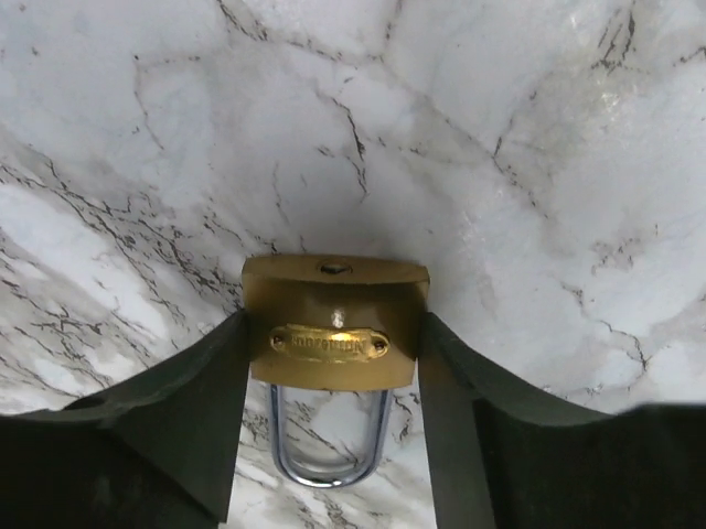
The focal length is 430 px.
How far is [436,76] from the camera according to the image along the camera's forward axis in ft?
0.366

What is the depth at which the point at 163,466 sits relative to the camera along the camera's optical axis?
7.3cm

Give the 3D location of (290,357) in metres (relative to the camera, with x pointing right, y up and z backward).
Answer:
(-0.020, -0.027, -0.134)

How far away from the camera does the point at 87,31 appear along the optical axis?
4.30 inches

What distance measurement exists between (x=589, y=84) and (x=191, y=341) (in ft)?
0.499

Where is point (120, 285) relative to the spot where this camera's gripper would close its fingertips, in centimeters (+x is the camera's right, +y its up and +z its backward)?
(-7.6, 1.3, -0.1)

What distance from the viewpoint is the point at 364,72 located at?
112mm

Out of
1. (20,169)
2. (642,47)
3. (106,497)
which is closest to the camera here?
(106,497)

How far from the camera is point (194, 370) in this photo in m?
0.093

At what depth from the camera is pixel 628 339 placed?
153 millimetres

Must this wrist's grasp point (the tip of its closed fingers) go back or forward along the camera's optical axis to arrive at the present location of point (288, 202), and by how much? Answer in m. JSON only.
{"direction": "back", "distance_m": 0.018}

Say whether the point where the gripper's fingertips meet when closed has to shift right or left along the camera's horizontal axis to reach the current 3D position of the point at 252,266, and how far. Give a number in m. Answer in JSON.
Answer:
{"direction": "left", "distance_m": 0.026}

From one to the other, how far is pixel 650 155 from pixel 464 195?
52mm

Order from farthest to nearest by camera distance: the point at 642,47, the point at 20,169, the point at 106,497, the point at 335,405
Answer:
1. the point at 335,405
2. the point at 20,169
3. the point at 642,47
4. the point at 106,497

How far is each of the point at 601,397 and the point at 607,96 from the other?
0.115 metres

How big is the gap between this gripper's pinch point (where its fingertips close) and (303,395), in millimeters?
43

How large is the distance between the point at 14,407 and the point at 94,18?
16.7cm

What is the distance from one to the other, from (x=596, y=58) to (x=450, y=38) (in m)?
0.037

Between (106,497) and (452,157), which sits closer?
(106,497)

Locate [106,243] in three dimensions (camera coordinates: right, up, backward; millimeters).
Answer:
(-82, 9, -141)

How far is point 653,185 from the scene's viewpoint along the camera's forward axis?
12.4 cm

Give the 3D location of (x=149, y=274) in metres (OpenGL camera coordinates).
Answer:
(-0.071, -0.002, -0.147)

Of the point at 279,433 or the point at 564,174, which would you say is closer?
the point at 564,174

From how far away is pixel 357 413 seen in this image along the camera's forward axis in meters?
0.178

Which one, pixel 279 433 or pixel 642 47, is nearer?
pixel 642 47

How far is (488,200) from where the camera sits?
12.8cm

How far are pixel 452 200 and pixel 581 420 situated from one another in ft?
0.258
